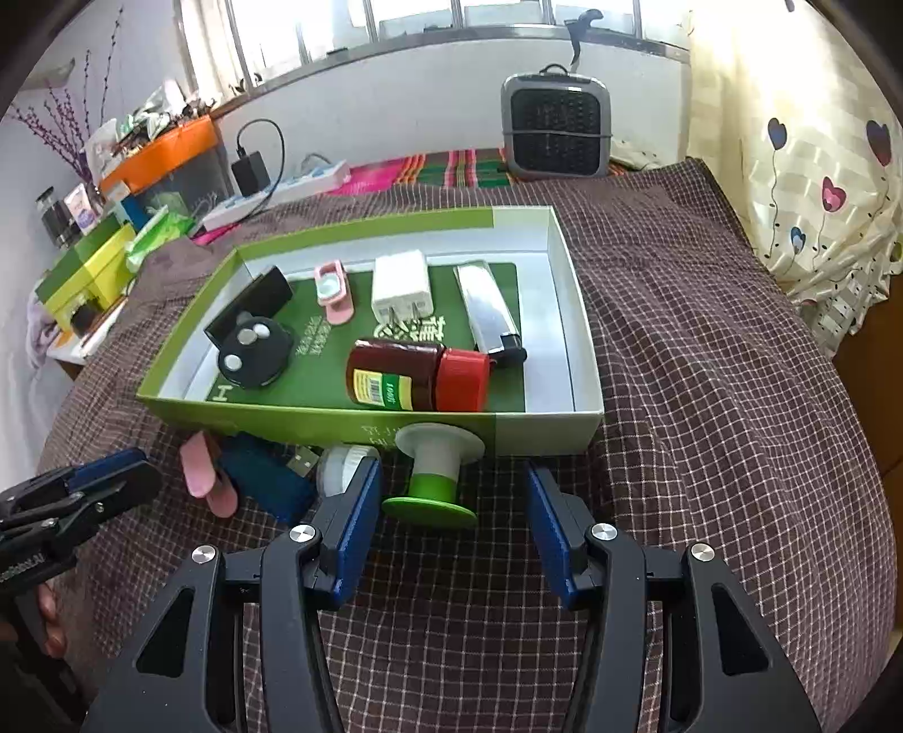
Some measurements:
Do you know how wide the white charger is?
My estimate is 0.032 meters.
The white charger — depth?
Estimated at 0.178 meters.
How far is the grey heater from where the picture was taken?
0.268 meters or so.
